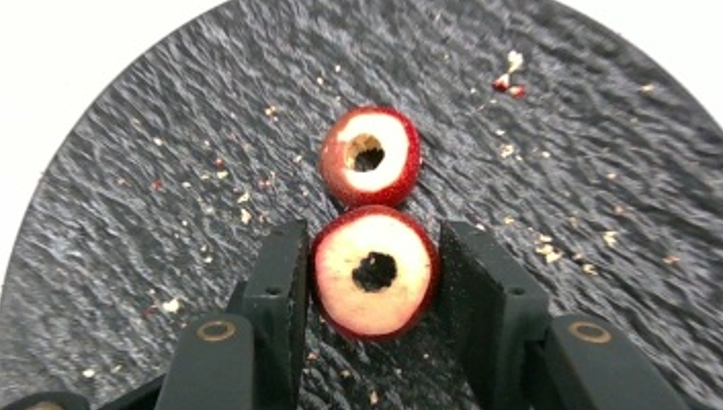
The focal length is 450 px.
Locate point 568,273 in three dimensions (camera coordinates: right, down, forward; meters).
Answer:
(0.056, 0.019, 0.124)

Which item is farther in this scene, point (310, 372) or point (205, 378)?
point (310, 372)

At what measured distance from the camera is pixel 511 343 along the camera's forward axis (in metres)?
0.07

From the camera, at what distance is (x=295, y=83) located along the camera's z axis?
0.14m

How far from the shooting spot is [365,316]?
0.10 meters

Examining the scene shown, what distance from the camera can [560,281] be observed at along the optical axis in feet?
0.41

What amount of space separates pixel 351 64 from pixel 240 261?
7.0 centimetres

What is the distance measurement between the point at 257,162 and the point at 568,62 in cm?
9.5

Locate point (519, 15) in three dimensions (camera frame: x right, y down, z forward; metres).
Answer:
(0.045, -0.054, 0.132)

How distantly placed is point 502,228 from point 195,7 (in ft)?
0.45

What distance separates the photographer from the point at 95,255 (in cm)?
13.1

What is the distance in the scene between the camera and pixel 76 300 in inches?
5.03

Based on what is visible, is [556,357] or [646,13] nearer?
[556,357]

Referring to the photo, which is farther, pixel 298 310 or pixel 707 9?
pixel 707 9

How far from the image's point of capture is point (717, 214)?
0.384 ft

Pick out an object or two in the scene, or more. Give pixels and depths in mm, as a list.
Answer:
- cored red fruit (353, 265): 93 mm
- plate (156, 156): 137 mm

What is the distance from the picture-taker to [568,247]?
0.12 meters
